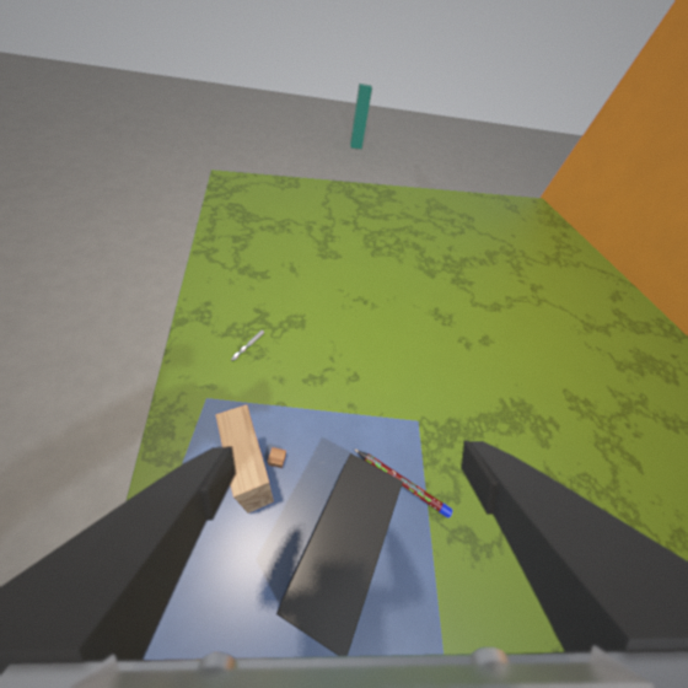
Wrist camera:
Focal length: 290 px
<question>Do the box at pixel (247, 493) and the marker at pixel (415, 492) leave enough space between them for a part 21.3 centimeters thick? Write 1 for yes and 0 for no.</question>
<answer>0</answer>
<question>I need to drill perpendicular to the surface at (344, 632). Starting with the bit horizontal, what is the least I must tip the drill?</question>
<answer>90 degrees.</answer>
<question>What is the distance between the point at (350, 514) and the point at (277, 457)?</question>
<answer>11.0 centimeters.</answer>
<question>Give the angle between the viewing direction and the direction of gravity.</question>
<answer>38 degrees.</answer>
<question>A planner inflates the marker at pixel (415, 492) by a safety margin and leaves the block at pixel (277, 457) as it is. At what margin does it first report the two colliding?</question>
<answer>8.4 centimeters.</answer>
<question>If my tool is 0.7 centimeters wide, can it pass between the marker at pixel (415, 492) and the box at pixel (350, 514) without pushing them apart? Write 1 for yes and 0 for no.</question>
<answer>1</answer>
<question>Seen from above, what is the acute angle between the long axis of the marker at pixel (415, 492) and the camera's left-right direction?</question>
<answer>32 degrees.</answer>
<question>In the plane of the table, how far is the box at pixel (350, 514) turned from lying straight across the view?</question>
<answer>64 degrees.</answer>
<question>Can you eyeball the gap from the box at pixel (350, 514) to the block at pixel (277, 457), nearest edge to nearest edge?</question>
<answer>6.2 centimeters.</answer>
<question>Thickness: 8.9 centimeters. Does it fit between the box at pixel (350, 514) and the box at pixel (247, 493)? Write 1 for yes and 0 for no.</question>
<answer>0</answer>
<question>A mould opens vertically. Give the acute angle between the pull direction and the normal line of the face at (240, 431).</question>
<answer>0 degrees.</answer>
